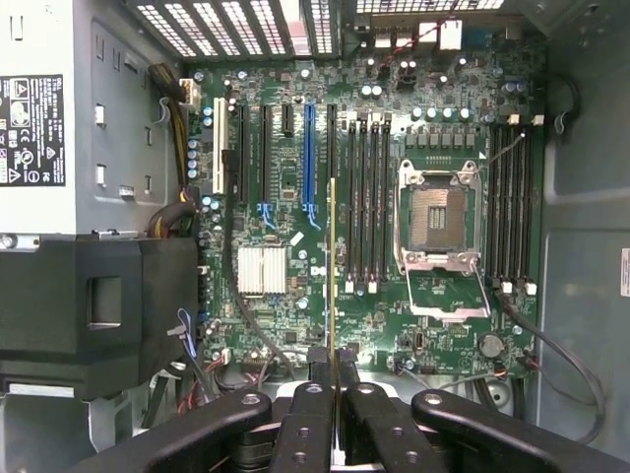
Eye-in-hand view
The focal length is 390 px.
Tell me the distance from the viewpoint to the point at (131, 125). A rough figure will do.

283 millimetres

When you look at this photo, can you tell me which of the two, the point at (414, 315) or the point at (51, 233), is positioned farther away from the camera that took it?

the point at (414, 315)

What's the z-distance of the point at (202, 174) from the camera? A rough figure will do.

363 millimetres

